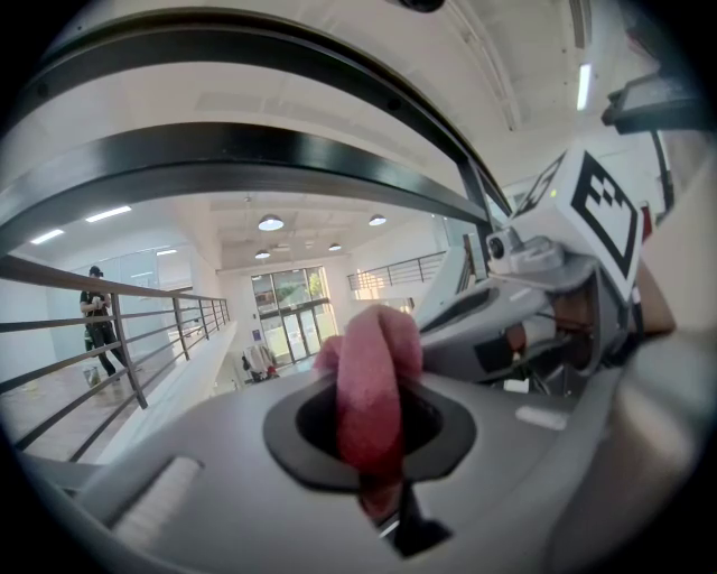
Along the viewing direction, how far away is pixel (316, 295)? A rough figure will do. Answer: 787 centimetres.
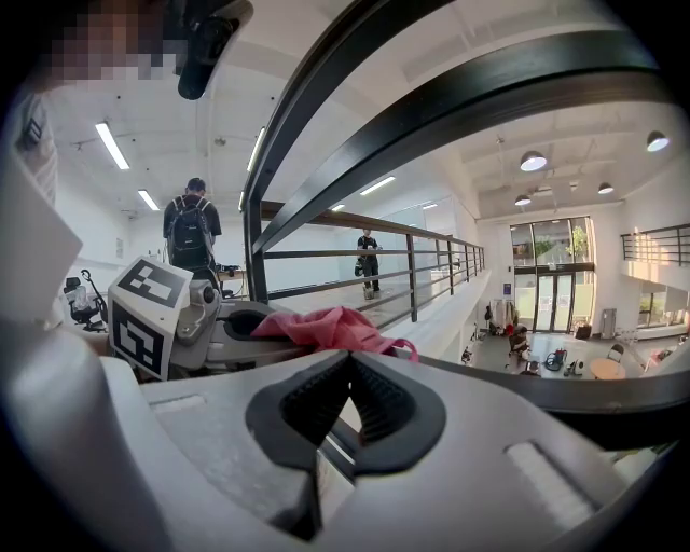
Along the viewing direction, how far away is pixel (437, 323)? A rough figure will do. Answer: 136 centimetres.
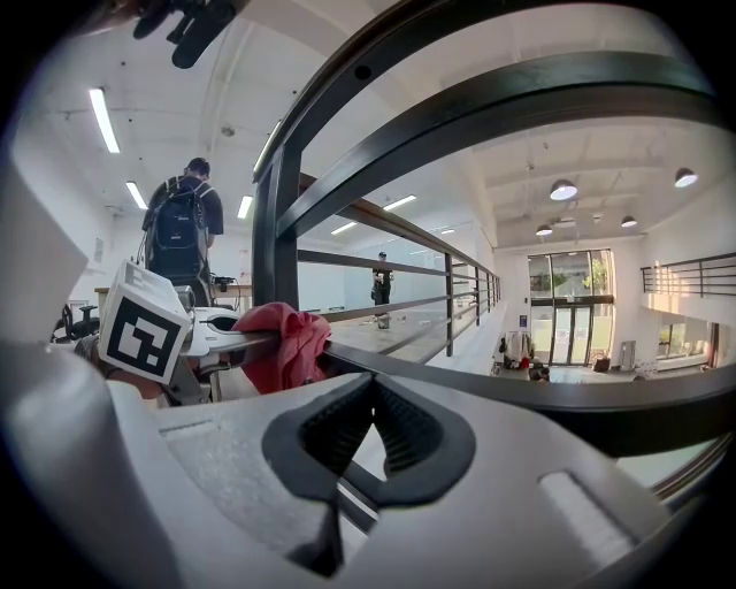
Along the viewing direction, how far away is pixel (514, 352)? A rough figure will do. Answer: 502 centimetres.
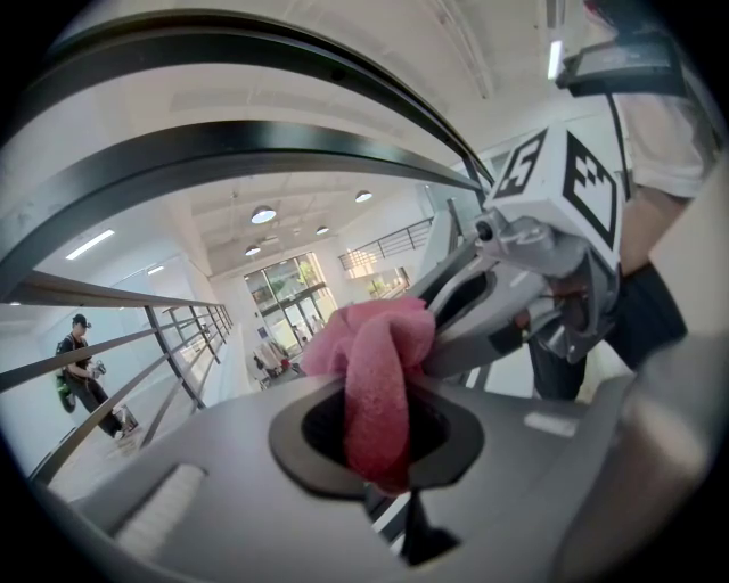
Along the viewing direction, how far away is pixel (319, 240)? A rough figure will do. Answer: 724 centimetres.
